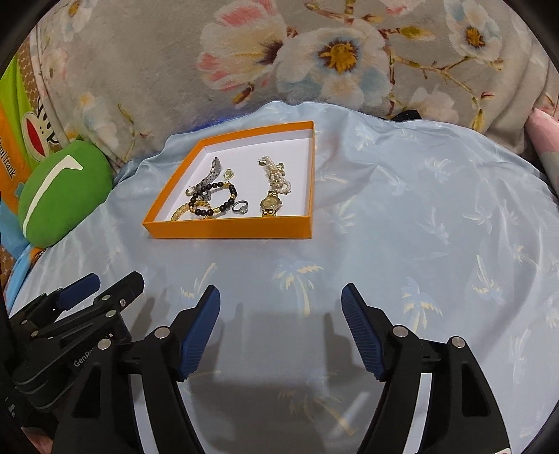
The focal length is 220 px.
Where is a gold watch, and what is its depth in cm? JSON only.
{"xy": [270, 204], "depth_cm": 23.8}
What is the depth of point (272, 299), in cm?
16.4
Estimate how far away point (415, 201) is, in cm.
21.5
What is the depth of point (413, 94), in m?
0.306
